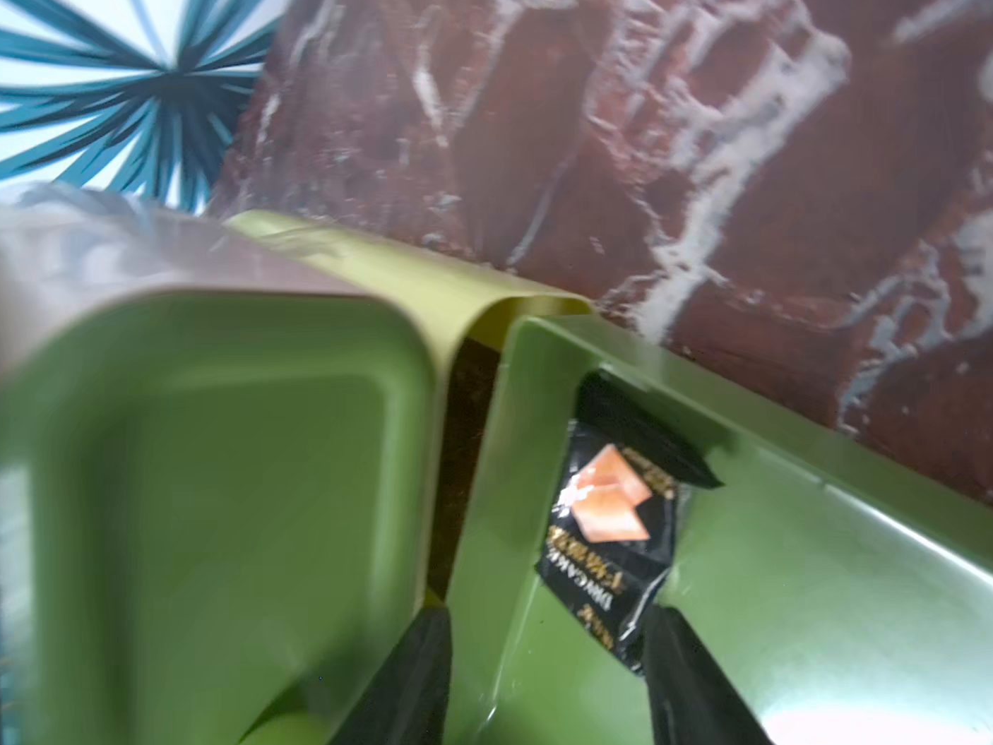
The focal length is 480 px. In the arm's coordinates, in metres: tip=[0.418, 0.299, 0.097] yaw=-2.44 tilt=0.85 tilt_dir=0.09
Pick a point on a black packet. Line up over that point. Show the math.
Black packet: pixel (634, 469)
Spot straight below the gripper: (703, 533)
Error right in the image ≈ -0.014 m
Error up in the image ≈ 0.019 m
Image right, in the arm's axes = (cos(yaw), sin(yaw)) = (cos(-2.44), sin(-2.44)) = (-0.764, -0.645)
Image up, in the arm's axes = (-sin(yaw), cos(yaw)) = (0.645, -0.764)
Move = error right * image right + error up * image up = -0.014 * (-0.764, -0.645) + 0.019 * (0.645, -0.764) = (0.023, -0.005) m
New position = tip + move = (0.418, 0.299) + (0.023, -0.005) = (0.441, 0.294) m
Distance to move = sqrt(0.023^2 + (-0.005)^2) = 0.024 m
Already lined up (within 0.02 m)? 0.024 >= 0.02, so no
